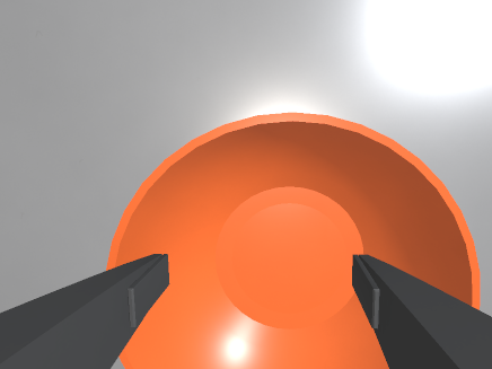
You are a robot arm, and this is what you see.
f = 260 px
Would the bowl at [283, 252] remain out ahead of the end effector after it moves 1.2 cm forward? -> yes
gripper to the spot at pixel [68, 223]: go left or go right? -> Left.
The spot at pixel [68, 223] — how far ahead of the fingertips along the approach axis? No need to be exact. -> I'd say 1 in.
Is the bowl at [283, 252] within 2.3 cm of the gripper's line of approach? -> yes
